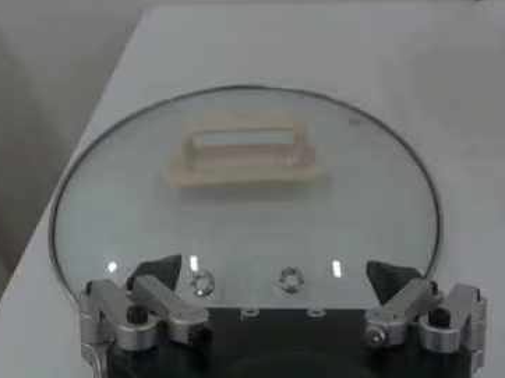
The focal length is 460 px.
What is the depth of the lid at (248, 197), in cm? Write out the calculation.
Real size ≈ 28.1 cm
Edge pixels: (57, 197), (435, 197)
Size in the image = 435 − 57 = 378 px
Depth = focal length × real size ÷ size in the image = 460 × 28.1 ÷ 378 = 34.2 cm
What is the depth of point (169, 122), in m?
0.413
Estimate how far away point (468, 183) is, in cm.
35.5
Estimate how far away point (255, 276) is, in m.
0.289
